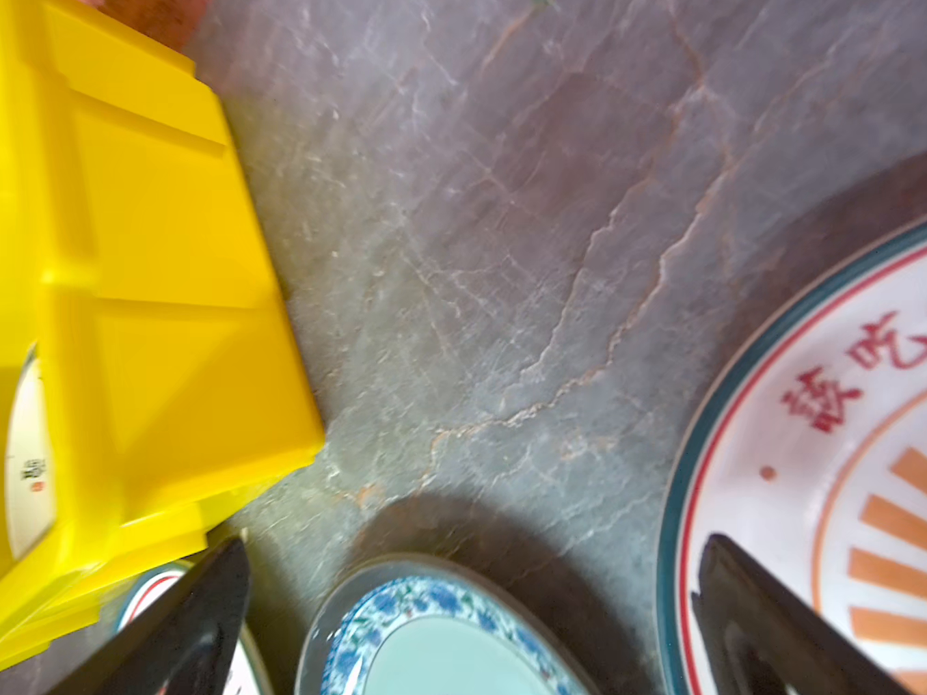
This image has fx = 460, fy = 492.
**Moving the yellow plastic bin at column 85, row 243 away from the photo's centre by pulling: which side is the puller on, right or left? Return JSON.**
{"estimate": "left"}

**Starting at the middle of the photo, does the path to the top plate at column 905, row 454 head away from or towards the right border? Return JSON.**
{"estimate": "towards"}

